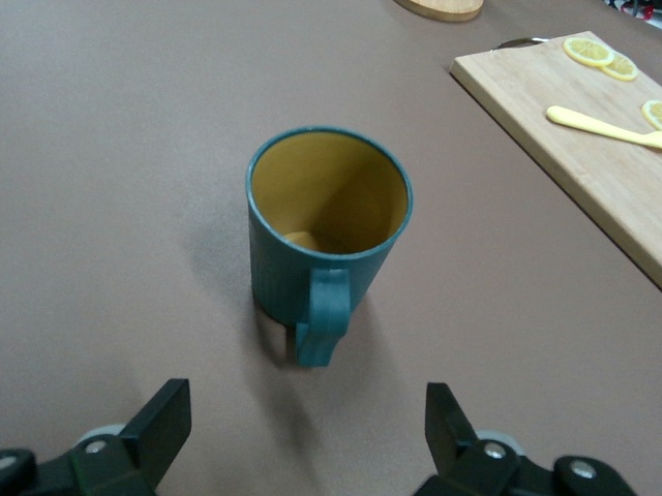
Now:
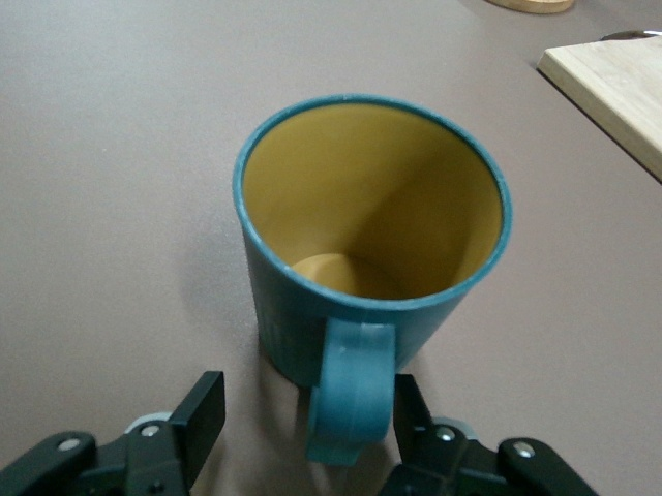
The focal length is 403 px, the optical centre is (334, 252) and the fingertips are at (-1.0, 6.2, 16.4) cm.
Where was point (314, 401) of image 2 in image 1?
[299, 331]
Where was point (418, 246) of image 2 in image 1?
[361, 222]
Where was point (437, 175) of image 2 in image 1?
[369, 175]
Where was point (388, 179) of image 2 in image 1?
[338, 178]
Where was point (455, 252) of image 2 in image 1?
[383, 223]
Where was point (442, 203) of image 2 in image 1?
[374, 193]
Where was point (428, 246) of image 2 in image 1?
[368, 222]
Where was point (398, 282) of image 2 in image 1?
[347, 245]
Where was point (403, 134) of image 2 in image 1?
[345, 150]
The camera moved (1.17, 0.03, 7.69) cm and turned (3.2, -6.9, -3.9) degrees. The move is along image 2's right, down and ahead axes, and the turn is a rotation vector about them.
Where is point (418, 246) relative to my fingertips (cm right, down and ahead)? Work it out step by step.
In image 1: (361, 222)
Lens distortion: small
Corrected for the turn = (361, 222) rotated by (-3.2, 6.9, 3.9) degrees = (411, 248)
Shift in x = 411 − 418 = -7 px, too small to triangulate
Depth by eye ≈ 17.6 cm
Right of the camera = (x − centre x) × depth ÷ focal length = (418 − 334) × 17.6 ÷ 403 = 3.7 cm
Down from the camera = (y − centre y) × depth ÷ focal length = (246 − 252) × 17.6 ÷ 403 = -0.3 cm
Offset = (right, down, depth) − fingertips = (3.7, -0.3, 17.6) − (-1.0, 6.2, 16.4) = (4.7, -6.5, 1.2) cm
Would closing now pinch that exact spot? no
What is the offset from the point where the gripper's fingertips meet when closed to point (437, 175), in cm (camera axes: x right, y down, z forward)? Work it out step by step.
In image 1: (369, 175)
Lens distortion: small
Corrected for the turn = (369, 175) rotated by (-3.2, 6.9, 3.9) degrees = (423, 201)
Shift in y = 201 − 175 = 26 px
Pixels from centre = 201 − 252 = -51 px
Depth = (focal length × move down − pixels from centre × move ahead) ÷ shift = (403 × 0.03 − (-51) × 7.69) ÷ 26 = (12.09 − (-392.19)) ÷ 26 = 404.28 ÷ 26 = 15.5 cm
Right of the camera = (x − centre x) × depth ÷ focal length = (437 − 334) × 15.5 ÷ 403 = 4.0 cm
Down from the camera = (y − centre y) × depth ÷ focal length = (175 − 252) × 15.5 ÷ 403 = -3.0 cm
Offset = (right, down, depth) − fingertips = (4.0, -3.0, 15.5) − (-1.0, 6.2, 16.4) = (5.0, -9.2, -0.9) cm
Would closing now pinch that exact spot? no
